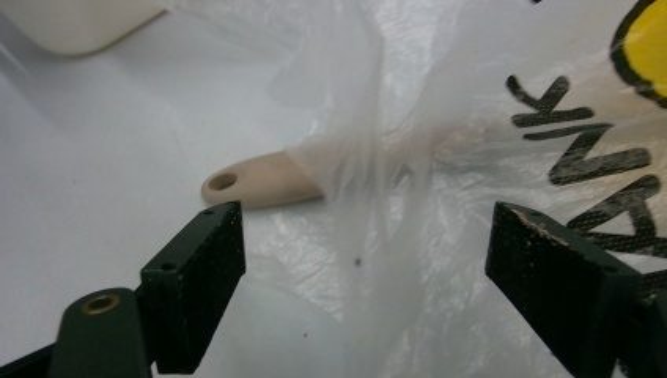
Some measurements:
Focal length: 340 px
<question>For this image, is the camera closer to the handle near (260, 183) or not, when compared with the spot at (140, 112)? Return a boolean.</question>
<answer>True</answer>
<question>Quick one: depth of the spot at (422, 70)? A rough figure will do. Tell me briefly.</question>
<answer>Around 18 centimeters.</answer>
<question>Find the depth of the spot at (449, 218). A rough figure will do. Tell me briefly.</question>
<answer>Depth: 14 centimeters.</answer>
<question>I'd like the distance from the camera to the spot at (463, 96). A rough figure will do. Tell me briefly.</question>
<answer>Somewhere near 17 centimeters.</answer>
<question>Find the depth of the spot at (617, 106). A rough figure will do. Tell me briefly.</question>
<answer>16 centimeters.</answer>
